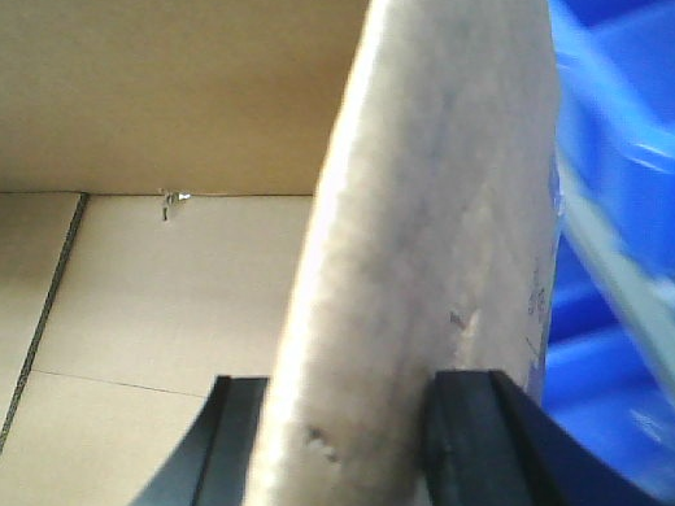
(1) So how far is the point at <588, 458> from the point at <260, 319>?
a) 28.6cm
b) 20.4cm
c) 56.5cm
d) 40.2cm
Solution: a
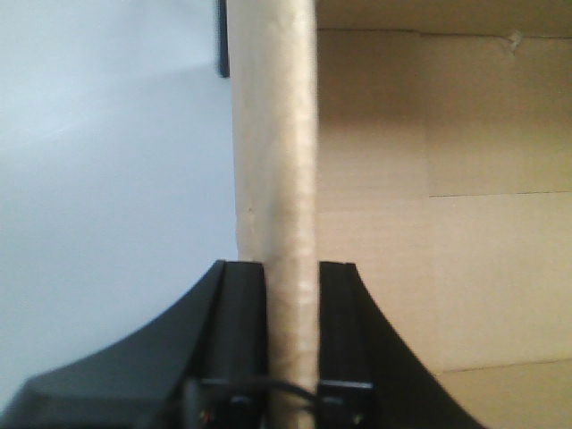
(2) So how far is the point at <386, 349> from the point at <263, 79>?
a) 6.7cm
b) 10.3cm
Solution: a
